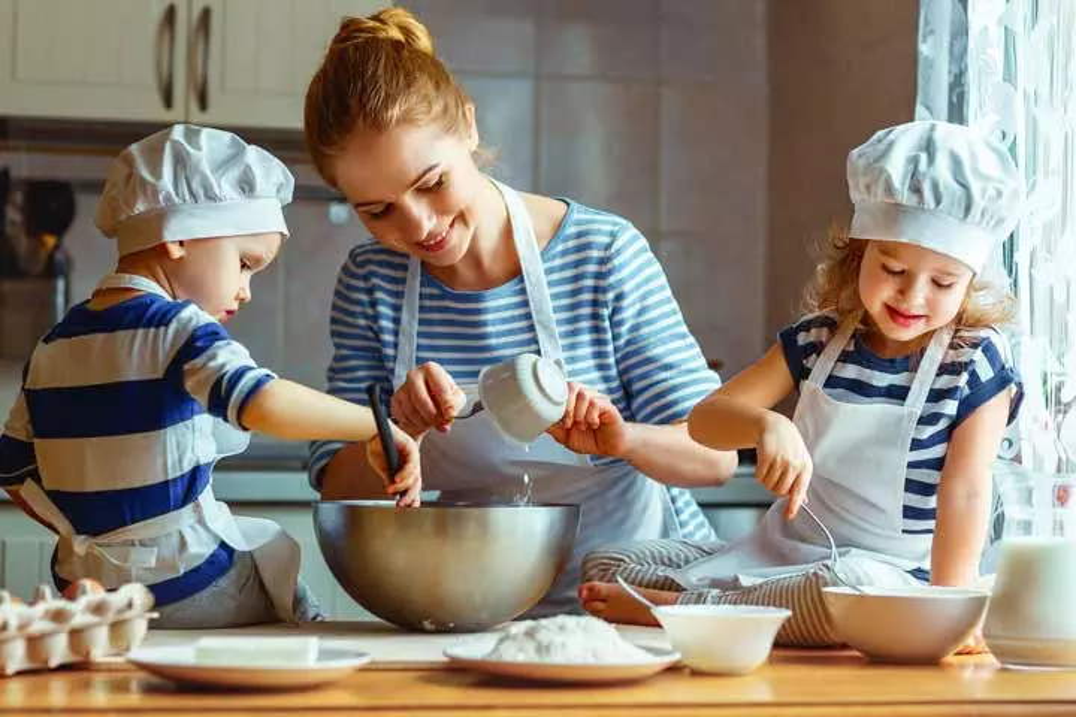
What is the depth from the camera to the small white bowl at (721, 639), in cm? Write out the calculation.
Edges: (653, 614), (791, 614)
True span across the line of sight ~ 12.6 cm
Apparent span = 791 - 653 = 138 px
Focal length ~ 2230 px
Depth = focal length * true span / apparent span = 2230 * 12.6 / 138 = 203.6 cm
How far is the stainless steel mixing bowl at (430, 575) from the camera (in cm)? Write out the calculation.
Edges: (316, 542), (574, 542)
True span across the line of sight ~ 26.7 cm
Apparent span = 574 - 316 = 258 px
Depth = focal length * true span / apparent span = 2230 * 26.7 / 258 = 230.8 cm
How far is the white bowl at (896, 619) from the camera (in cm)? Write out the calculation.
Edges: (826, 608), (987, 608)
True span across the line of sight ~ 15.6 cm
Apparent span = 987 - 826 = 161 px
Depth = focal length * true span / apparent span = 2230 * 15.6 / 161 = 216.1 cm
